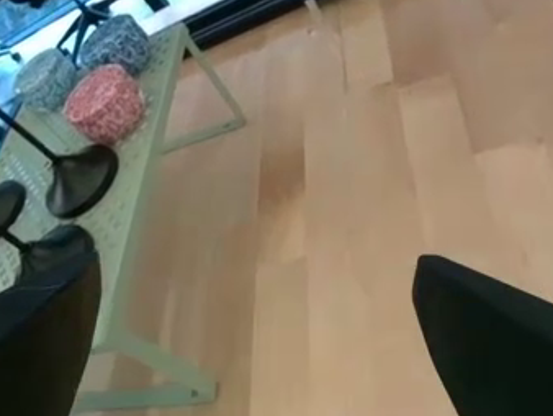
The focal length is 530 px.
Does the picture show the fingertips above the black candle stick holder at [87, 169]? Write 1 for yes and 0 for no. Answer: 0
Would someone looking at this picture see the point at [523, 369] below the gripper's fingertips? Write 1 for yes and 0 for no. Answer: 1
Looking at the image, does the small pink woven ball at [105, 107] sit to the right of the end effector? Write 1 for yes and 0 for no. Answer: 0
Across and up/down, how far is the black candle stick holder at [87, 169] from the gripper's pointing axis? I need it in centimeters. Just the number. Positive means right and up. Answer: [-10, -7]
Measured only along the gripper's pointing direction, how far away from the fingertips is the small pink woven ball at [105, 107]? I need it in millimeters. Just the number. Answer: 308
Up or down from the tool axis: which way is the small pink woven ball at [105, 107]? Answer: down
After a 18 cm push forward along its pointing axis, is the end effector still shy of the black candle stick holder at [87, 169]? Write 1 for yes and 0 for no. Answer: 1
